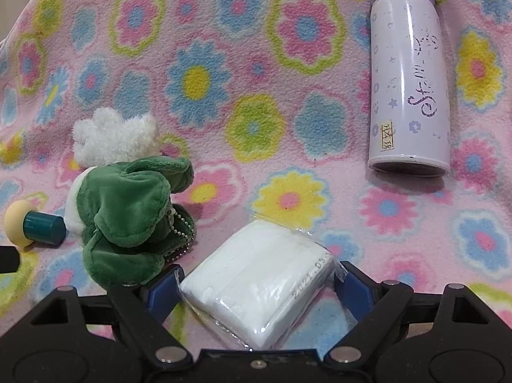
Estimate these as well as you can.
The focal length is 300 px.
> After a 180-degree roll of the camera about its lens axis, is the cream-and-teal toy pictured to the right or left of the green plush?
right
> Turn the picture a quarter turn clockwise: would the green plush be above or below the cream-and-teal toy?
below
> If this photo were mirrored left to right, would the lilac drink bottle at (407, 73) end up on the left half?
yes
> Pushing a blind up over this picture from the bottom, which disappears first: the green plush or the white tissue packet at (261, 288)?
the white tissue packet
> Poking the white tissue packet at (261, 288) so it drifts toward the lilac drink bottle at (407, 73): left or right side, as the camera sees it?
left
